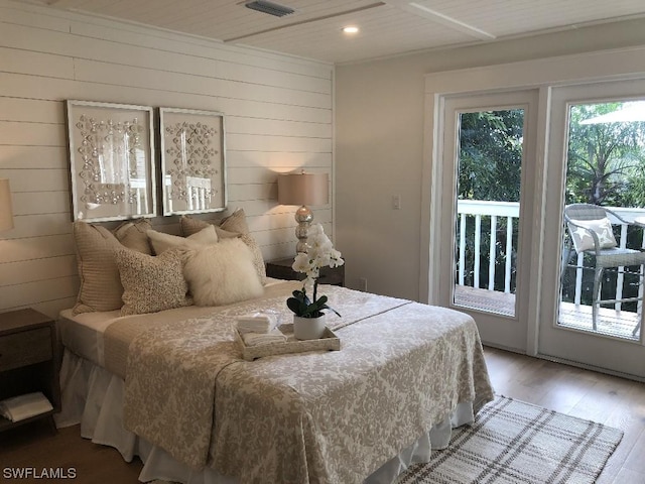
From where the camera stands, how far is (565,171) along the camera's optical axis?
3832mm

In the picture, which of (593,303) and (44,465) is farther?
(593,303)

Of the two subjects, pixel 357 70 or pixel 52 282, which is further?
pixel 357 70

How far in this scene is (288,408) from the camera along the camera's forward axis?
1.98 metres

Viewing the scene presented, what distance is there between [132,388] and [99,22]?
2.27m

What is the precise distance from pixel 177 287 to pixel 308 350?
3.53 feet

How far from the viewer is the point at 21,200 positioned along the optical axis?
313 cm

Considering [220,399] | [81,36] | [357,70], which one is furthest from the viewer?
[357,70]

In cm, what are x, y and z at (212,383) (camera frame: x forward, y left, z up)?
(222, 46, -58)

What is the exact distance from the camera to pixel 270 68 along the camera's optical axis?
14.6 ft

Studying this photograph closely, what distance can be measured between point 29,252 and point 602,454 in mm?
3372

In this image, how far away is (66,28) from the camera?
3230mm

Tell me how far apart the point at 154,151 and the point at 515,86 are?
2.61 m

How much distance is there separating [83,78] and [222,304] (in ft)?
5.39

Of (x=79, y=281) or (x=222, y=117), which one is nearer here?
(x=79, y=281)

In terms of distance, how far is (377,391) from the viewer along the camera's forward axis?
2.32 metres

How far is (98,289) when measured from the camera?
314cm

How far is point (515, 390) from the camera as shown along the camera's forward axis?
3541 millimetres

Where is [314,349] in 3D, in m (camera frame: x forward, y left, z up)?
(2.44, 0.03, -0.49)

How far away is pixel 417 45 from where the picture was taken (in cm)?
418

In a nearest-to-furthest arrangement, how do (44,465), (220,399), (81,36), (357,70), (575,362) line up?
1. (220,399)
2. (44,465)
3. (81,36)
4. (575,362)
5. (357,70)

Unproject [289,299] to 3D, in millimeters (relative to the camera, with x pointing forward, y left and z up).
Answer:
(2594, 158, -279)

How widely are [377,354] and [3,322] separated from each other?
2.01m
